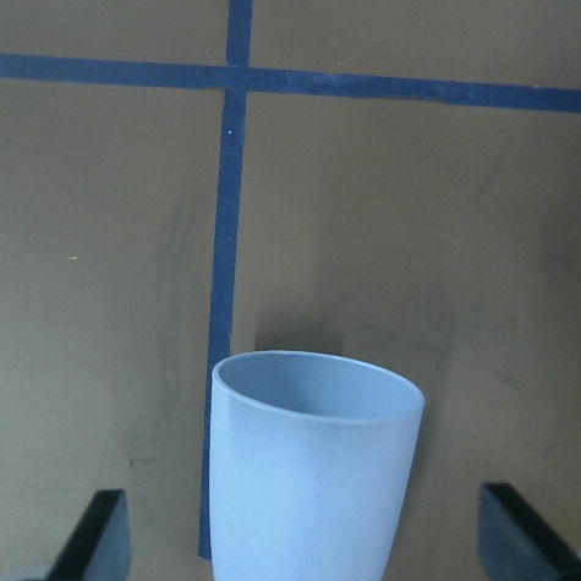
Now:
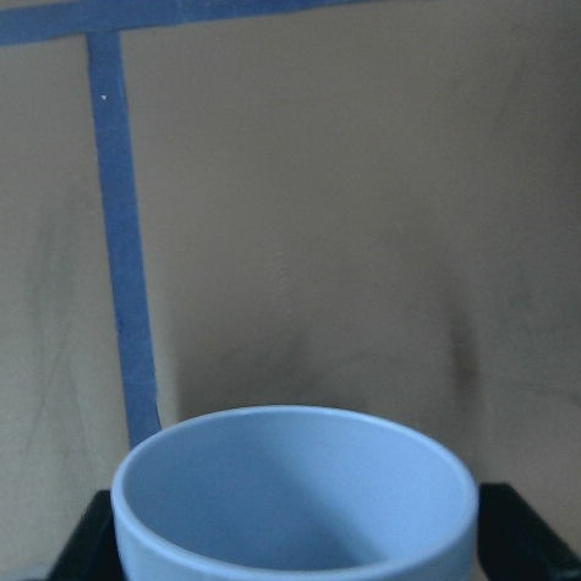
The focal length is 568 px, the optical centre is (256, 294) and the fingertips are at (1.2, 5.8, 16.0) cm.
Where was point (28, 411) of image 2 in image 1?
[144, 331]
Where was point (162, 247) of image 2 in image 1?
[251, 237]
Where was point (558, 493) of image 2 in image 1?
[481, 436]
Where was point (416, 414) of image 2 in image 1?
[396, 369]
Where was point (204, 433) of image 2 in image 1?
[260, 361]
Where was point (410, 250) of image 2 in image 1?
[412, 264]
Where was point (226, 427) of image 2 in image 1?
[277, 359]
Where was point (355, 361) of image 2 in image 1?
[363, 330]
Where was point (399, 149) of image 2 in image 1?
[414, 198]
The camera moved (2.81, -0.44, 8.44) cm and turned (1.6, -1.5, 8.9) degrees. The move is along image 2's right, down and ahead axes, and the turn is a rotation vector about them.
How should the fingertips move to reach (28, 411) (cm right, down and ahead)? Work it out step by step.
In image 1: (144, 331)
Lens distortion: small
With the camera's turn undone = (144, 331) rotated by (-1.6, 1.5, -8.9) degrees = (167, 362)
Disparity in x = 167 − 28 = 139 px
Pixels from centre = 167 − 256 = -89 px
Depth = (focal length × move right − pixels from centre × move ahead) ÷ disparity = (568 × 2.81 − (-89) × 8.44) ÷ 139 = (1596.08 − (-751.16)) ÷ 139 = 2347.24 ÷ 139 = 16.9 cm
Right of the camera = (x − centre x) × depth ÷ focal length = (28 − 256) × 16.9 ÷ 568 = -6.8 cm
Down from the camera = (y − centre y) × depth ÷ focal length = (411 − 294) × 16.9 ÷ 568 = 3.5 cm
Offset = (right, down, depth) − fingertips = (-6.8, 3.5, 16.9) − (1.2, 5.8, 16.0) = (-8.0, -2.3, 0.9) cm
Is that point where the fingertips would close? no
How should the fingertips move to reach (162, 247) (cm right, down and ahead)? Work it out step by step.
In image 1: (251, 237)
Lens distortion: small
With the camera's turn undone = (251, 237) rotated by (-1.6, 1.5, -8.9) degrees = (258, 253)
Disparity in x = 258 − 162 = 96 px
Pixels from centre = 258 − 256 = 2 px
Depth = (focal length × move right − pixels from centre × move ahead) ÷ disparity = (568 × 2.81 − 2 × 8.44) ÷ 96 = (1596.08 − 16.88) ÷ 96 = 1579.2 ÷ 96 = 16.4 cm
Right of the camera = (x − centre x) × depth ÷ focal length = (162 − 256) × 16.4 ÷ 568 = -2.7 cm
Down from the camera = (y − centre y) × depth ÷ focal length = (247 − 294) × 16.4 ÷ 568 = -1.4 cm
Offset = (right, down, depth) − fingertips = (-2.7, -1.4, 16.4) − (1.2, 5.8, 16.0) = (-3.9, -7.2, 0.4) cm
Is that point where the fingertips would close? no
